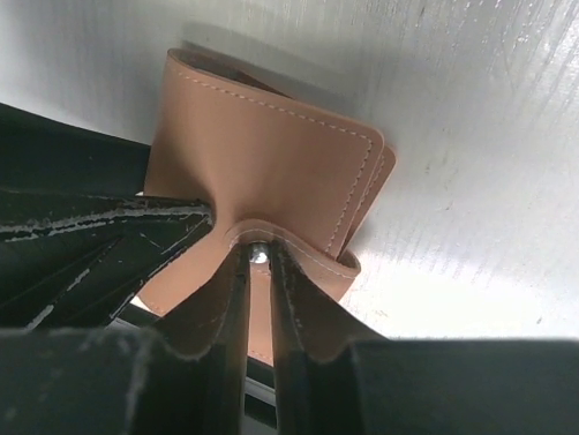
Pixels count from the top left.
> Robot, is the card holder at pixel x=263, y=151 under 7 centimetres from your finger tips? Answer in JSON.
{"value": true}
